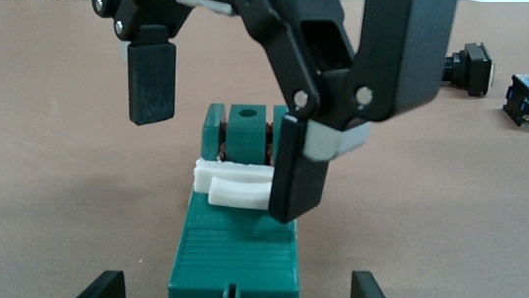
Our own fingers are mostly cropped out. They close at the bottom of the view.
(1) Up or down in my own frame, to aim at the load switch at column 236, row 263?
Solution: Up.
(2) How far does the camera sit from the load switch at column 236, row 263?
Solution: 0.13 meters.
